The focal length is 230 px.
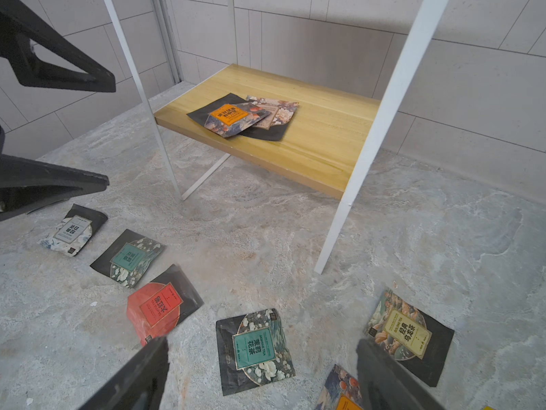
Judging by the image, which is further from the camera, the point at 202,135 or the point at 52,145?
the point at 52,145

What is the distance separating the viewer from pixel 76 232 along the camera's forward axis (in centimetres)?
39.3

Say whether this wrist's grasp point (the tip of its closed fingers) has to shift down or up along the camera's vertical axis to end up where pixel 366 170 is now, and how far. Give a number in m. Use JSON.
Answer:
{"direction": "up", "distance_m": 0.082}

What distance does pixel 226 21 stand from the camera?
2.024 feet

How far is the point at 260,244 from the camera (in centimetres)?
39.1

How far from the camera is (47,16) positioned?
51.6 cm

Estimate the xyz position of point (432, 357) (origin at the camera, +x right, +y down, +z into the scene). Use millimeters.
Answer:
(198, 177, 288)

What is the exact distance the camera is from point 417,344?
296mm

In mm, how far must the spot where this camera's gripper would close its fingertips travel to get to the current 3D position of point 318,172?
193

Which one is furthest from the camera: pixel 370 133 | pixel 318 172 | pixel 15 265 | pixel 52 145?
pixel 52 145

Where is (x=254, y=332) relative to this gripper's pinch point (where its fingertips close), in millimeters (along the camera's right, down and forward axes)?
(-21, 105, 208)

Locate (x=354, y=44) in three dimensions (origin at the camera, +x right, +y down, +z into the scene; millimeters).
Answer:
(164, -303, 496)

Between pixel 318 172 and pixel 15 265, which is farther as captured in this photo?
pixel 15 265

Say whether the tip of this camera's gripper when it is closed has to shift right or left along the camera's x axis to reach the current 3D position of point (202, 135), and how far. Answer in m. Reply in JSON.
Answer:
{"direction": "left", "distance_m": 0.090}

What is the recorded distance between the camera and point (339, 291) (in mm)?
340

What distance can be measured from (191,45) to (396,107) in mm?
756

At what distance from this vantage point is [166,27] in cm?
72.0

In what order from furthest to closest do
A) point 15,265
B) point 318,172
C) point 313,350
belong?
point 15,265 > point 313,350 > point 318,172

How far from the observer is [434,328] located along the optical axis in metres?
0.31

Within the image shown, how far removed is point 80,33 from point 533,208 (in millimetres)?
1055

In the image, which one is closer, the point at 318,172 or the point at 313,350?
the point at 318,172

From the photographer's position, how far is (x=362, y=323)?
0.31 meters

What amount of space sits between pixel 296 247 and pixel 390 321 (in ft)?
0.54

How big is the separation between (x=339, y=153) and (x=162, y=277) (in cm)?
30.4

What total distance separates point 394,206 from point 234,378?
383mm

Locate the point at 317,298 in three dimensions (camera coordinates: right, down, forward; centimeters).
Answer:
(6.3, 12.8, 33.4)

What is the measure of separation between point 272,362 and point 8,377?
33.2cm
